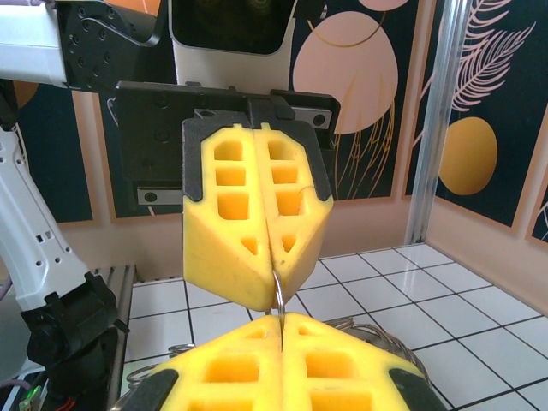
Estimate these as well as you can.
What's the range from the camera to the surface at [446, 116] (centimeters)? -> 81.1 cm
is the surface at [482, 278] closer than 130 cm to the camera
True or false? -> True
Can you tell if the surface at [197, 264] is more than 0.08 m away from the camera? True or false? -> True
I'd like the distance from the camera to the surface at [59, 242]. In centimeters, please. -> 38.5 cm
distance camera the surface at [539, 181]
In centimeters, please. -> 62.6 cm
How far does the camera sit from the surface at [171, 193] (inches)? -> 6.6 in
